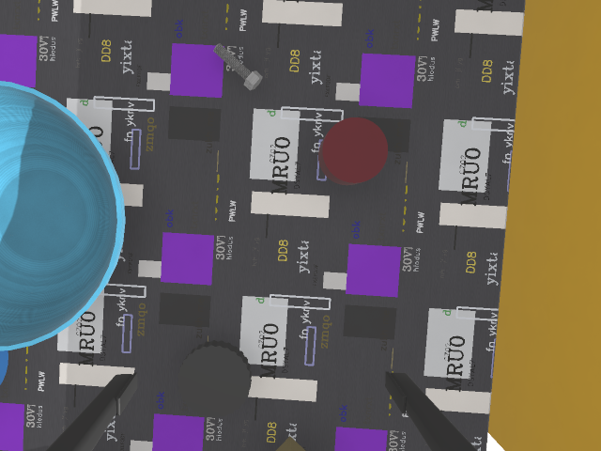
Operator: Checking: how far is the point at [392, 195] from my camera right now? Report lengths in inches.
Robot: 13.3 in
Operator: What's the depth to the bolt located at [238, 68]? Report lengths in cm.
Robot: 31.7 cm
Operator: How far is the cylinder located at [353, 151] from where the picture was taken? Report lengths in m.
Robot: 0.301 m
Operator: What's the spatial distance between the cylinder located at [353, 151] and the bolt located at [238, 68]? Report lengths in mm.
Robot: 110 mm
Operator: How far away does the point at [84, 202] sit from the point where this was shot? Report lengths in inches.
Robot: 12.6 in
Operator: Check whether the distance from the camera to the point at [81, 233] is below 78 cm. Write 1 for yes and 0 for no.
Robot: 1
